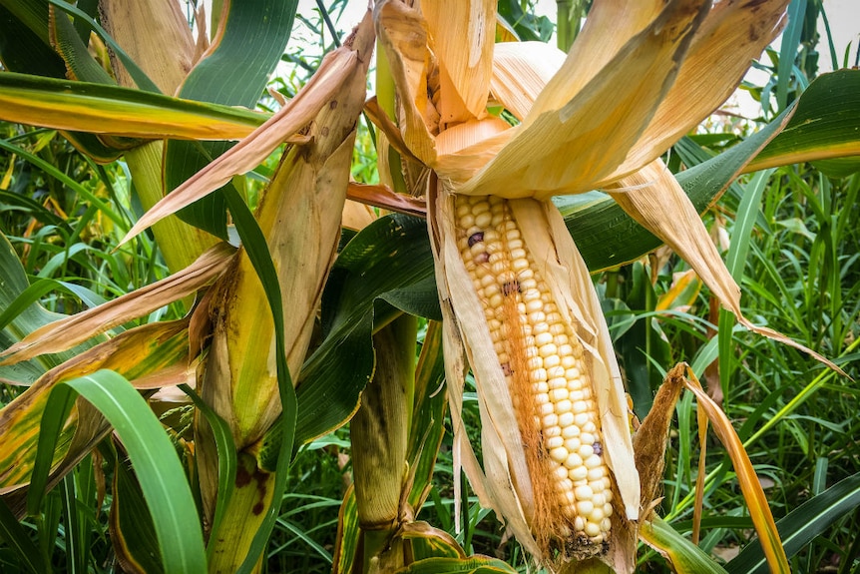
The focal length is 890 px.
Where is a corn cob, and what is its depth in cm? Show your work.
Pixel: (539, 381)
Endpoints: (482, 196), (593, 552)
Apparent size = √((593 − 482)² + (552 − 196)²) = 373 px
Actual size ≈ 17.0 cm
Distance = focal length × actual size ÷ apparent size = 890 × 17.0 ÷ 373 = 40.6 cm
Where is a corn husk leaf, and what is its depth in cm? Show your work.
Pixel: (261, 138)
Endpoints: (122, 242), (361, 56)
Apparent size = √((361 − 122)² + (242 − 56)²) = 303 px
Actual size ≈ 13.4 cm
Distance = focal length × actual size ÷ apparent size = 890 × 13.4 ÷ 303 = 39.4 cm
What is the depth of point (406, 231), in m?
0.50
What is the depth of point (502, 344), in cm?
41.5
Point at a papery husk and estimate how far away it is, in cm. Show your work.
Pixel: (689, 240)
Endpoints: (630, 176), (845, 375)
Apparent size = √((845 − 630)² + (375 − 176)²) = 293 px
Actual size ≈ 14.7 cm
Distance = focal length × actual size ÷ apparent size = 890 × 14.7 ÷ 293 = 44.7 cm
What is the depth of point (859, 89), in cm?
48.3
